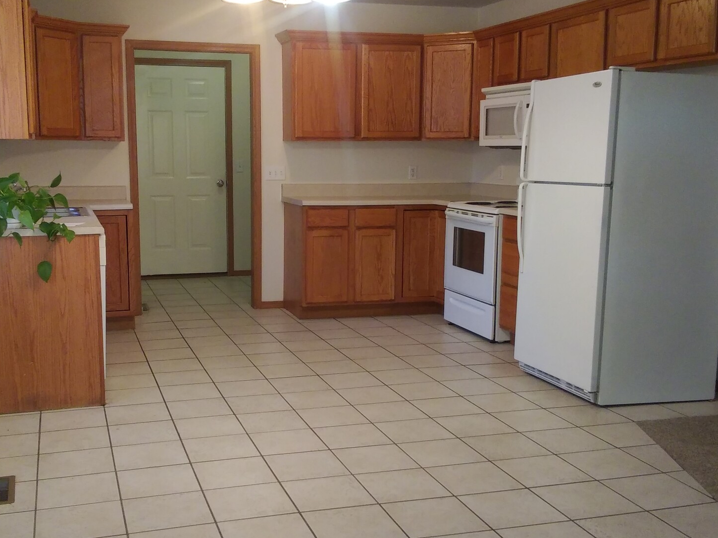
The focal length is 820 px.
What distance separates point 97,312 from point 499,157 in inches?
146

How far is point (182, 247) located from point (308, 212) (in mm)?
2314

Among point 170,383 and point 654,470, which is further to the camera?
point 170,383

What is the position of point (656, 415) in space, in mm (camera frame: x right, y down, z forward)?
(1442, 713, 4064)

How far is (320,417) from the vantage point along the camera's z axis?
3.88 m

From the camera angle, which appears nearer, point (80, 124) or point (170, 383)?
point (170, 383)

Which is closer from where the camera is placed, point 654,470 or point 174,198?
point 654,470

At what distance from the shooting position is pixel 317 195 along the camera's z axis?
661cm

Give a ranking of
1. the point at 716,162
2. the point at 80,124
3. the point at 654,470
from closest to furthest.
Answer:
the point at 654,470 < the point at 716,162 < the point at 80,124

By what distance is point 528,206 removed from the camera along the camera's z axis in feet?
14.9

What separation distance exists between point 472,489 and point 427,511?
0.90 ft

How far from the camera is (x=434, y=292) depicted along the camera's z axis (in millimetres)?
6399

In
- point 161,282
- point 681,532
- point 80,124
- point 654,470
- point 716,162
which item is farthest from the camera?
point 161,282

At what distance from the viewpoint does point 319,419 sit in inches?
152

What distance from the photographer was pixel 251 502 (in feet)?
9.55

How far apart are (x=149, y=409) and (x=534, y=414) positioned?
1869 millimetres

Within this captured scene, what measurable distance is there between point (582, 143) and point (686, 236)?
0.69 meters

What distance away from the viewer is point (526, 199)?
4554 mm

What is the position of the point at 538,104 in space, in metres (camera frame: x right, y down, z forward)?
(0.94, -0.87, 4.44)

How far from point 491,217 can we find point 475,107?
51.1 inches

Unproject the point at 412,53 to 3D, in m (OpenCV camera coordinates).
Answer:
(0.40, -1.64, 6.36)

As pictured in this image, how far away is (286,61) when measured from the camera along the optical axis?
6.30 m

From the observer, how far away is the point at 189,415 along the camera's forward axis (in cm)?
387
